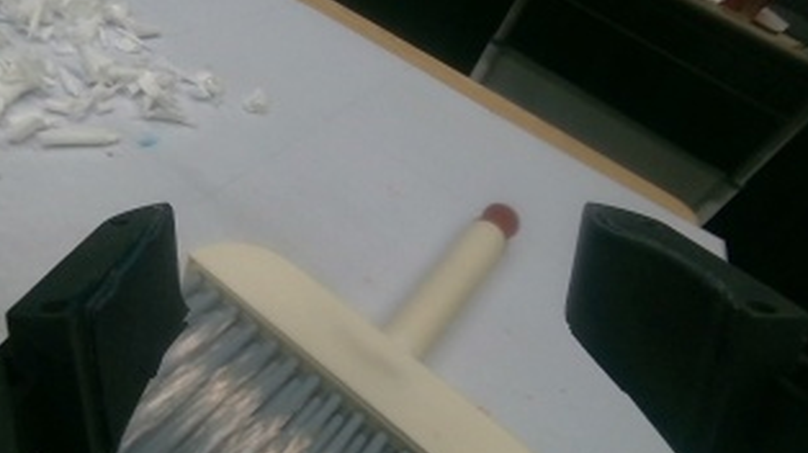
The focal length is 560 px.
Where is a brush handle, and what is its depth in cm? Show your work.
Location: (436, 302)
Edges: (438, 263), (472, 290)
Size in pixels = sqrt((472 - 438)^2 + (290 - 263)^2) = 43 px
Real size: about 2.2 cm
Distance = focal length * real size / size in pixels = 560 * 2.2 / 43 = 28.7 cm
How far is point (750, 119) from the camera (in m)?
1.394
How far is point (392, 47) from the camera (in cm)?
54.0
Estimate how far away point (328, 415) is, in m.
0.198
